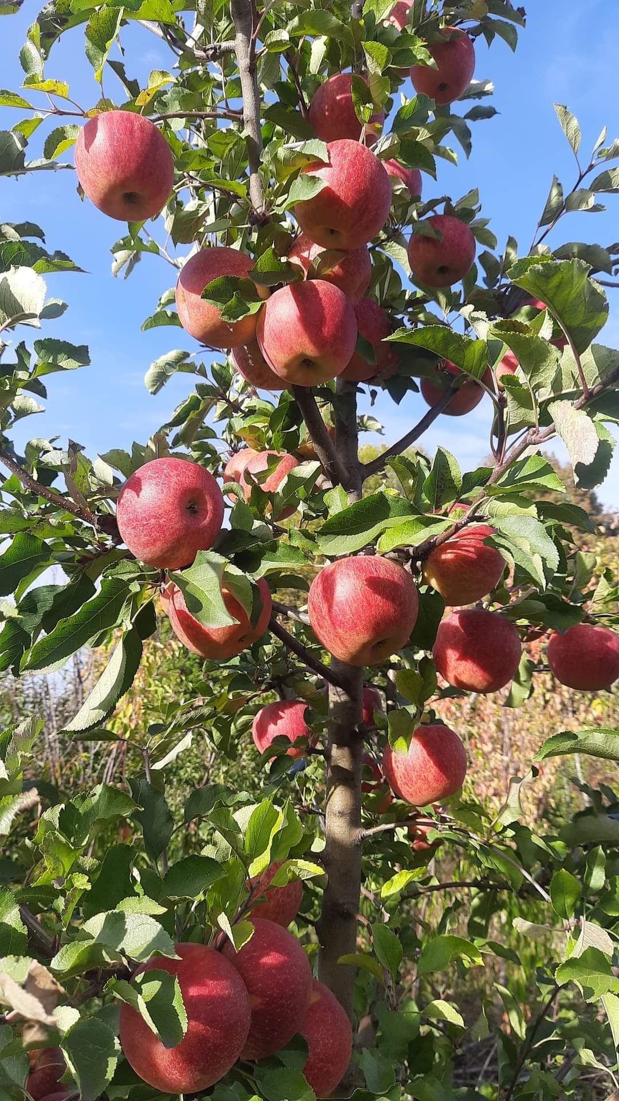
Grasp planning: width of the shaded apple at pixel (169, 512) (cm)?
7.6 cm

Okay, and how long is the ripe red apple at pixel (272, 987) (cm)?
8.0 cm

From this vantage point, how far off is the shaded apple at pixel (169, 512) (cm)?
60.5 cm

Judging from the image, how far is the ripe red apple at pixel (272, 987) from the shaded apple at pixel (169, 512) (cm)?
30.3 cm

